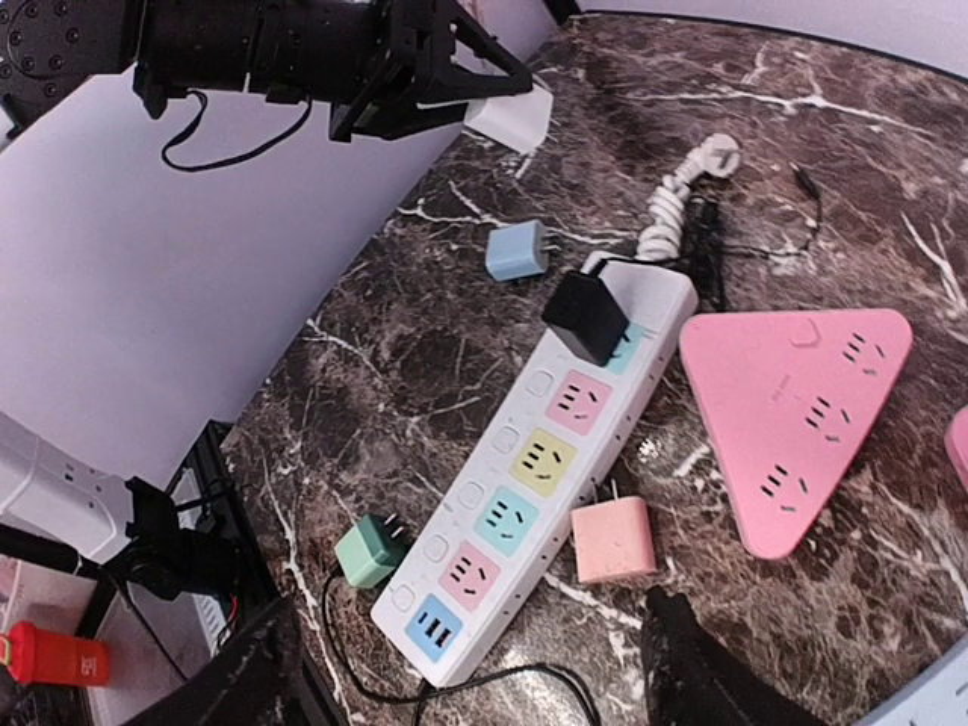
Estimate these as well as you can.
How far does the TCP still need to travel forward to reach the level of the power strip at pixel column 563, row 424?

7.8 in

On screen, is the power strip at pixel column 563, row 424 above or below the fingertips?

Above

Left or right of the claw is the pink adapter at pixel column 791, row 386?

Right

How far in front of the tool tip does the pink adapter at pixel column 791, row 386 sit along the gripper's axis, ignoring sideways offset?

5.6 in

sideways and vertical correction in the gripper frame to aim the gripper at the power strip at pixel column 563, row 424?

2.2 in right / 3.1 in down

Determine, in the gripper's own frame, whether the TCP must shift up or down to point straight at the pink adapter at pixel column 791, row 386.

Down

